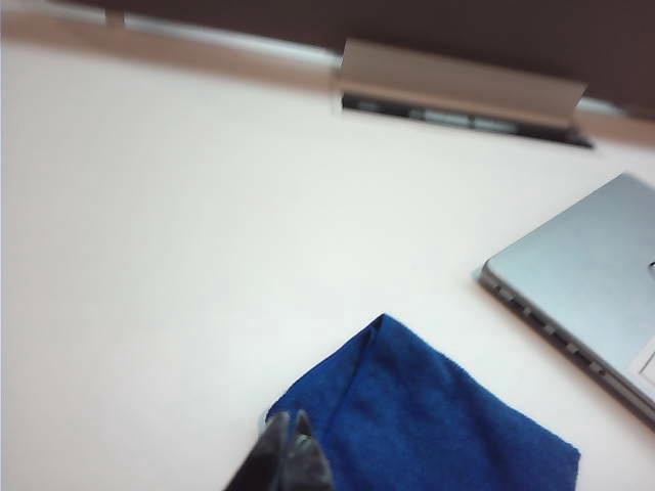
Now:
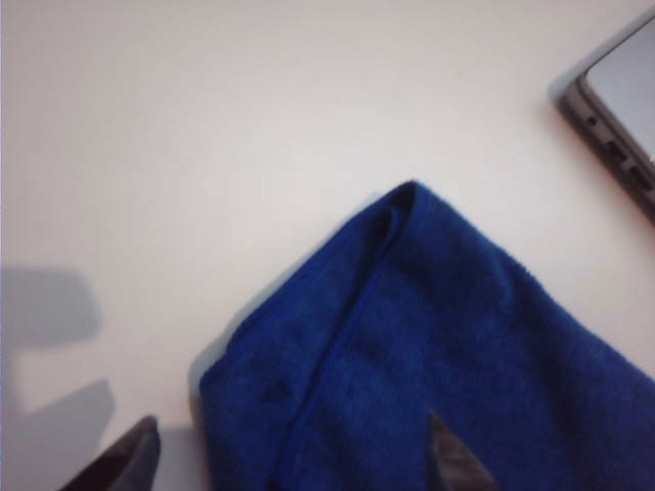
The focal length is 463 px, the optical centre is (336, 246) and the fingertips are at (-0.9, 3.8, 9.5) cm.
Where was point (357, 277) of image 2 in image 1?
[354, 369]
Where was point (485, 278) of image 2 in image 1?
[431, 367]
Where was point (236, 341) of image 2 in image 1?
[285, 394]
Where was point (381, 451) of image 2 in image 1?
[372, 462]
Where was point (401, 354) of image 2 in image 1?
[383, 410]
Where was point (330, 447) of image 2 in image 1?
[340, 459]
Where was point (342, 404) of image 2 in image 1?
[347, 435]
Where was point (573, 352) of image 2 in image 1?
[495, 413]
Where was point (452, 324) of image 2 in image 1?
[413, 395]
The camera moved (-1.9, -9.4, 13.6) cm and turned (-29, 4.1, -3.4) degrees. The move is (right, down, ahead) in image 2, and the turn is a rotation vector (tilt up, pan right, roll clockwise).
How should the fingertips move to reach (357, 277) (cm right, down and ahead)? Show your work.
Same point in image 1: (354, 369)
Lens distortion: small
Without the rotation = (354, 369) rotated by (29, -4.1, 3.4) degrees = (320, 129)
Disparity in y = 129 − 277 = -148 px
Pixels from centre = 129 − 246 = -117 px
Depth = (focal length × move down − pixels from centre × move ahead) ÷ disparity = (463 × (-9.4) − (-117) × 13.6) ÷ (-148) = (-4352.2 − (-1591.2)) ÷ (-148) = -2761 ÷ (-148) = 18.7 cm
Right of the camera = (x − centre x) × depth ÷ focal length = (357 − 336) × 18.7 ÷ 463 = 0.8 cm
Down from the camera = (y − centre y) × depth ÷ focal length = (277 − 246) × 18.7 ÷ 463 = 1.3 cm
Offset = (right, down, depth) − fingertips = (0.8, 1.3, 18.7) − (-0.9, 3.8, 9.5) = (1.7, -2.5, 9.2) cm
If I closed now, would that point be between the fingertips? no
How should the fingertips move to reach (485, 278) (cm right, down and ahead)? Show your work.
Same point in image 1: (431, 367)
Lens distortion: small
Without the rotation = (431, 367) rotated by (29, -4.1, 3.4) degrees = (396, 132)
Disparity in y = 132 − 278 = -146 px
Pixels from centre = 132 − 246 = -114 px
Depth = (focal length × move down − pixels from centre × move ahead) ÷ disparity = (463 × (-9.4) − (-114) × 13.6) ÷ (-146) = (-4352.2 − (-1550.4)) ÷ (-146) = -2801.8 ÷ (-146) = 19.2 cm
Right of the camera = (x − centre x) × depth ÷ focal length = (485 − 336) × 19.2 ÷ 463 = 6.2 cm
Down from the camera = (y − centre y) × depth ÷ focal length = (278 − 246) × 19.2 ÷ 463 = 1.3 cm
Offset = (right, down, depth) − fingertips = (6.2, 1.3, 19.2) − (-0.9, 3.8, 9.5) = (7.1, -2.5, 9.7) cm
If I closed now, would that point be between the fingertips? no
